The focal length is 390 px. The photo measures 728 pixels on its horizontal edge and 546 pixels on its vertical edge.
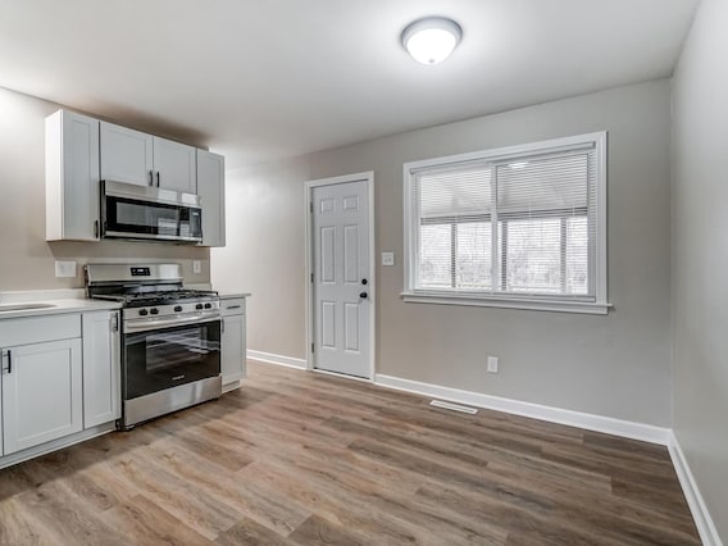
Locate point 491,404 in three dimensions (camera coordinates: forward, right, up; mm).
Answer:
(3190, 1069, -1097)

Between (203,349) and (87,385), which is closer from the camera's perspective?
(87,385)

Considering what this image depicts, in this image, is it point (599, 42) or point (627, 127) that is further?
point (627, 127)

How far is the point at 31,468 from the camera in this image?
239cm

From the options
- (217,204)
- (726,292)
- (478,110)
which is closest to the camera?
(726,292)

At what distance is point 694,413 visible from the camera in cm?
196

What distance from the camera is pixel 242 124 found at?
353cm

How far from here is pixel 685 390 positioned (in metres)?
2.17

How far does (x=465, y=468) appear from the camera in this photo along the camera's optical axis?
7.47 feet

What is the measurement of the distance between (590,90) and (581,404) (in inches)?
89.9

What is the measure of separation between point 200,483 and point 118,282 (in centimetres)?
197

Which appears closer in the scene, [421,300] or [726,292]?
[726,292]

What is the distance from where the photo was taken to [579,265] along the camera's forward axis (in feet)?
9.24

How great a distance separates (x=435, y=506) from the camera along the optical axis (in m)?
1.93

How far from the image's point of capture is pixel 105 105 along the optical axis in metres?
3.14

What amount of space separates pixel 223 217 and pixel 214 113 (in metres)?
1.05

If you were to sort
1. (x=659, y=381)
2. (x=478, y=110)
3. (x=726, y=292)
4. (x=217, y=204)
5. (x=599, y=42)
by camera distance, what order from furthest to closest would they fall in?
(x=217, y=204)
(x=478, y=110)
(x=659, y=381)
(x=599, y=42)
(x=726, y=292)

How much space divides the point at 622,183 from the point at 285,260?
3.39 metres

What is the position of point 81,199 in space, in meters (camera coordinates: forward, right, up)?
(2.95, -2.07, 0.54)

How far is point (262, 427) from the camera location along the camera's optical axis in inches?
115

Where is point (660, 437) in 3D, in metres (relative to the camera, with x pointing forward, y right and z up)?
(2.52, 2.00, -1.11)

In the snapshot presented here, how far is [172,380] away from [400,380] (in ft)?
6.44

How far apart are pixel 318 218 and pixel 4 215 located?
2.50 meters
